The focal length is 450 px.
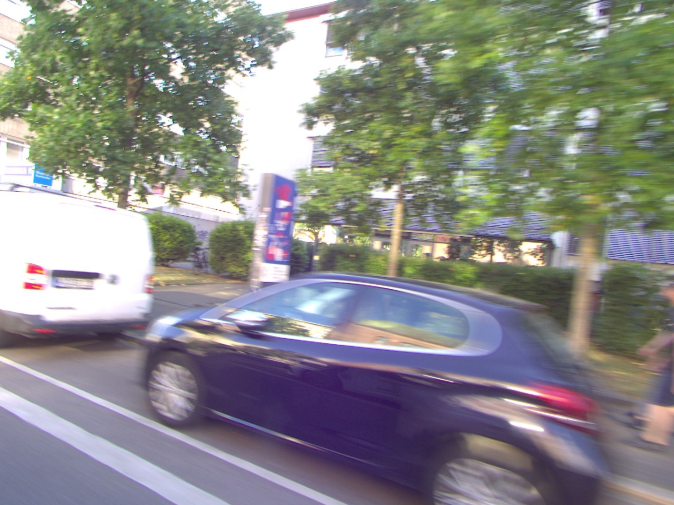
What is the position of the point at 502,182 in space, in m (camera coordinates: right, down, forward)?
(3.40, -1.38, 9.53)

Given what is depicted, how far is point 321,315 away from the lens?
483cm

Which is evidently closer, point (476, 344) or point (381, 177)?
point (476, 344)

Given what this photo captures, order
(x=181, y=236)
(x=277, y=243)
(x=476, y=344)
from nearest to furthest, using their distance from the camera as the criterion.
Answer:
1. (x=476, y=344)
2. (x=277, y=243)
3. (x=181, y=236)

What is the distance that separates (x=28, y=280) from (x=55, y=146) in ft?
23.5

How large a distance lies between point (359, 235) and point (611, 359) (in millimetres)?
6652

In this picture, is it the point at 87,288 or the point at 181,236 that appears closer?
the point at 87,288

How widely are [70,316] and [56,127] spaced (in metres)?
7.12

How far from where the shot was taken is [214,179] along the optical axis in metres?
12.8

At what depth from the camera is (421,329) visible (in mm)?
4049

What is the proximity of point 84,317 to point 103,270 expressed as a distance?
60 cm

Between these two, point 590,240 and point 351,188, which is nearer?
point 590,240

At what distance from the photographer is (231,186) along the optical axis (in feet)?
45.6

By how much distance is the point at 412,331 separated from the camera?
396 centimetres

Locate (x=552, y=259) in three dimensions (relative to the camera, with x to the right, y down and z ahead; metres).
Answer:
(9.45, 0.32, 20.44)

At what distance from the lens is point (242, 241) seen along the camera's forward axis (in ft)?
52.8

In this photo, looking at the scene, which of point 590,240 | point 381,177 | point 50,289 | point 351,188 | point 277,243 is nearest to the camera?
point 50,289

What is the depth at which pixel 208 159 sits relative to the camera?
13.0 m

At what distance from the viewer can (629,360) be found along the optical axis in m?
9.19

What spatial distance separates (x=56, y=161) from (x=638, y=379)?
1246 cm

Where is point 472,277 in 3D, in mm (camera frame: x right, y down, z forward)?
(3695, 674, 12579)

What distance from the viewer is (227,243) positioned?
1620 cm

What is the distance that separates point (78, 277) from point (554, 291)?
10.9 meters
